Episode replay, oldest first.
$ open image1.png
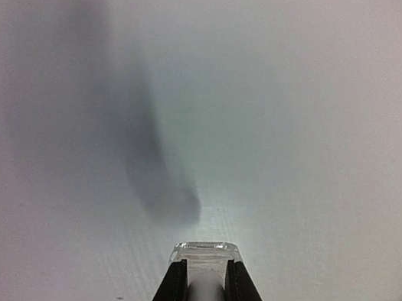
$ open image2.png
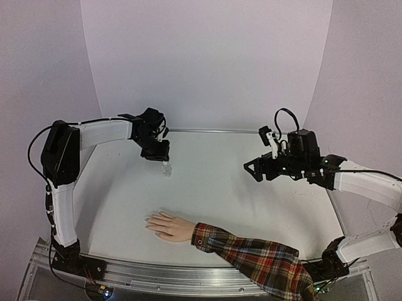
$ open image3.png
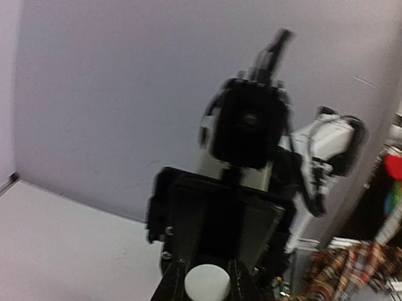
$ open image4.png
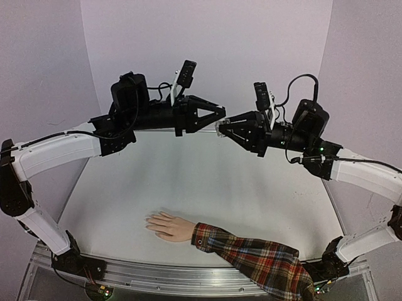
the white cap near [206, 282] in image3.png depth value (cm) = 7.9
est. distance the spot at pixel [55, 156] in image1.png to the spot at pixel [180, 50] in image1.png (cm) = 11.4
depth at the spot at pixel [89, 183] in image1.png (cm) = 16.7
